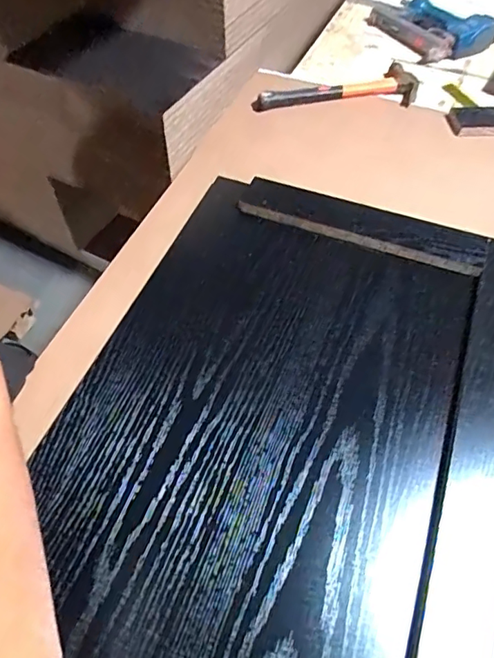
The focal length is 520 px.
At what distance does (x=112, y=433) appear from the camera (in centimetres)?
48.7

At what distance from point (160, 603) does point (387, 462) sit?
222mm

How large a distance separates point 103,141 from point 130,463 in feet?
2.725

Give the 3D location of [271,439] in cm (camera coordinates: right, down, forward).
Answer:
(2.2, 10.0, 48.1)

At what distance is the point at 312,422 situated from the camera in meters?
0.490

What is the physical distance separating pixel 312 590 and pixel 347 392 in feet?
0.582

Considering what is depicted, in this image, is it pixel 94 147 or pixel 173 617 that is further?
pixel 94 147

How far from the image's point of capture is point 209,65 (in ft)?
3.487

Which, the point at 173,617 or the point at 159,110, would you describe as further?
the point at 159,110

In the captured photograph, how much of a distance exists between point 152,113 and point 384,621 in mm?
916

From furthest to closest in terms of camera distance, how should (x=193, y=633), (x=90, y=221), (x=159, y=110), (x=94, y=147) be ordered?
(x=90, y=221), (x=94, y=147), (x=159, y=110), (x=193, y=633)

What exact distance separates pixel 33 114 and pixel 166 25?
14.07 inches

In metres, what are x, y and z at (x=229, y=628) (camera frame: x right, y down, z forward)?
(-0.014, 0.226, 0.403)

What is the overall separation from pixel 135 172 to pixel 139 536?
852 millimetres

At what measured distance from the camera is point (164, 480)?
465 mm

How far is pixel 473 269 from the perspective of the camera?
0.573 meters

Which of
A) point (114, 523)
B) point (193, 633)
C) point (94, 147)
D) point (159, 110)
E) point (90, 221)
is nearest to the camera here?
point (193, 633)

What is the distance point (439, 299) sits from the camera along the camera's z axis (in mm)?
564

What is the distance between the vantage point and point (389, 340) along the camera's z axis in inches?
21.29

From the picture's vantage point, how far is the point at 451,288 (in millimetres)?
572

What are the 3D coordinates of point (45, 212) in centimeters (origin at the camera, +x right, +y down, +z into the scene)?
(-57.8, -33.4, 146.9)

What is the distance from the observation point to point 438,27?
0.761 m

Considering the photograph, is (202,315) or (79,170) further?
(79,170)
